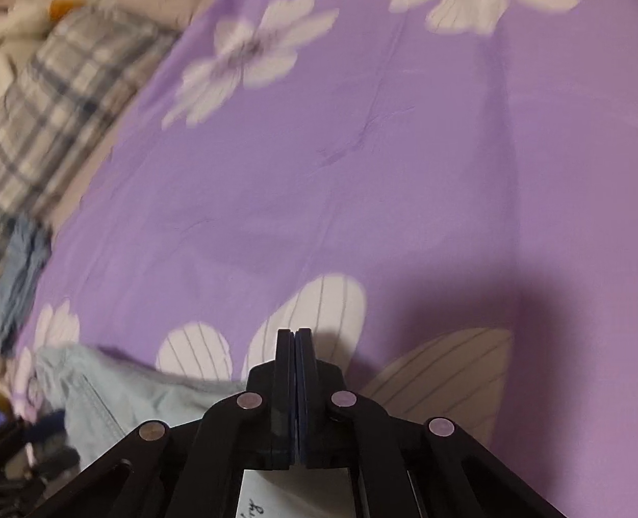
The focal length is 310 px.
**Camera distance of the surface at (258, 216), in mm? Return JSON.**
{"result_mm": 198}

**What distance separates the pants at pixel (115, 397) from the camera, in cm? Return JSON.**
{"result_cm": 15}

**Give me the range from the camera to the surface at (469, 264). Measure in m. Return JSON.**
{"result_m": 0.13}

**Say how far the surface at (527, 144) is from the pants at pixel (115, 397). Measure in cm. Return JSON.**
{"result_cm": 28}

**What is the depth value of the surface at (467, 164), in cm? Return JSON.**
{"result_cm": 15}

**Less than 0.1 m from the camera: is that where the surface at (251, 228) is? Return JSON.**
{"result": false}

